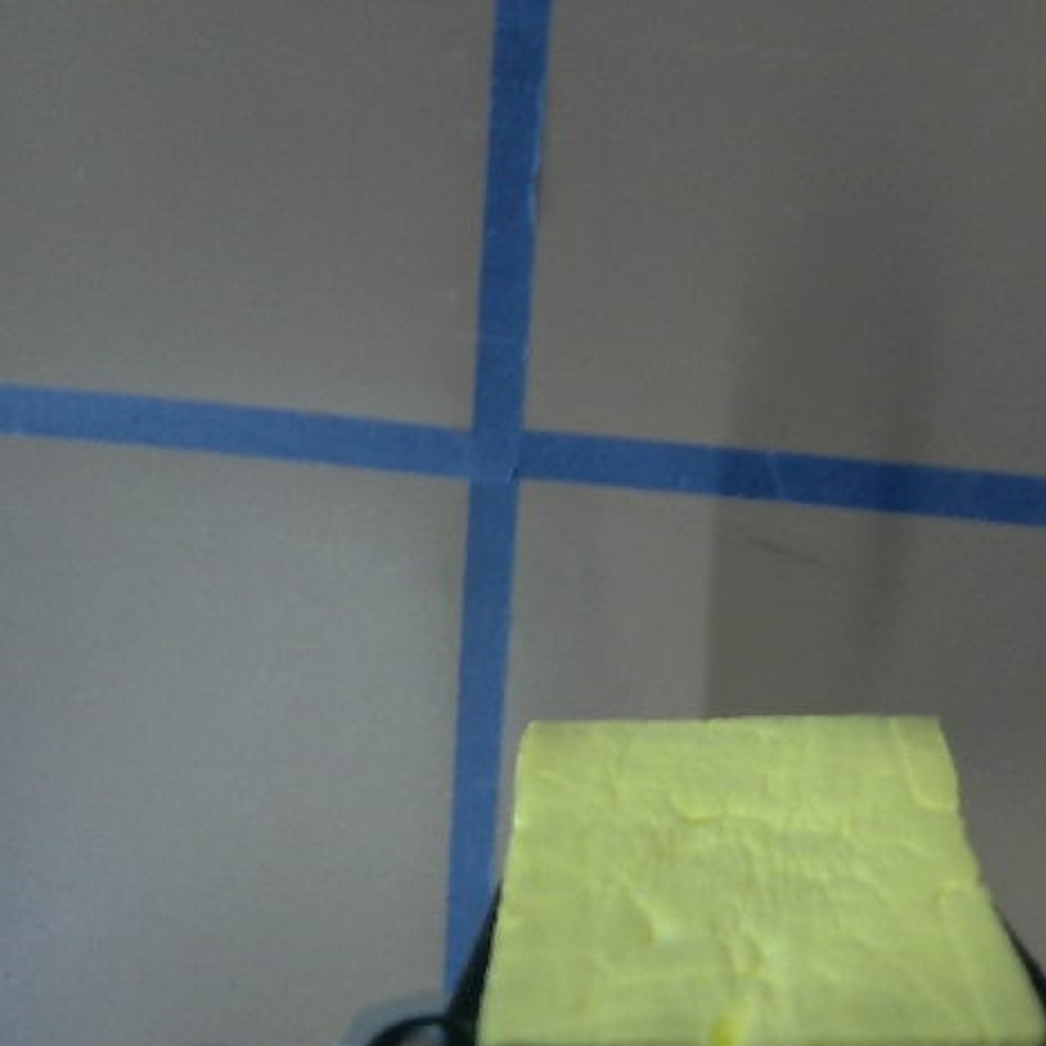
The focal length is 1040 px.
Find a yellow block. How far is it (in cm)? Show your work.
Location: (745, 898)
Endpoints: (502, 898), (988, 898)
Apparent span = 988 - 502 = 486 px
Actual span: about 5.8 cm
Distance from the camera = focal length * actual span / apparent span = 1040 * 5.8 / 486 = 12.4 cm
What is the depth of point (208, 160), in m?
0.19
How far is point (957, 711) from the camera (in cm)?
20.8
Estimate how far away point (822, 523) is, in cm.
20.0
